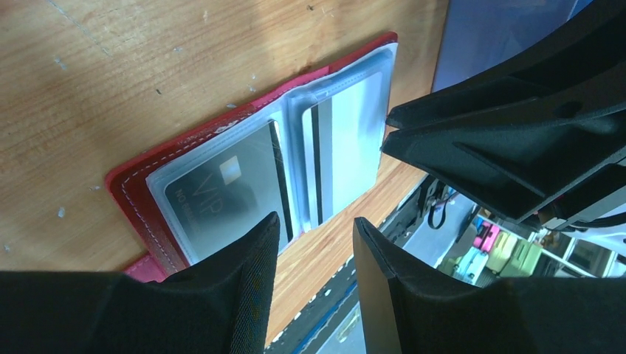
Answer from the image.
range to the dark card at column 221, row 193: 13.0 centimeters.
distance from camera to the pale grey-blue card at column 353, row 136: 17.9 centimeters.
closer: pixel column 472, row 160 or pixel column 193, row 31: Pixel column 193, row 31.
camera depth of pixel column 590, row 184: 14.8 centimeters.
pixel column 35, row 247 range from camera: 9.4 centimeters.
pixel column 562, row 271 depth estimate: 394.7 centimeters.
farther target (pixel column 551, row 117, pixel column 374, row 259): Pixel column 551, row 117.
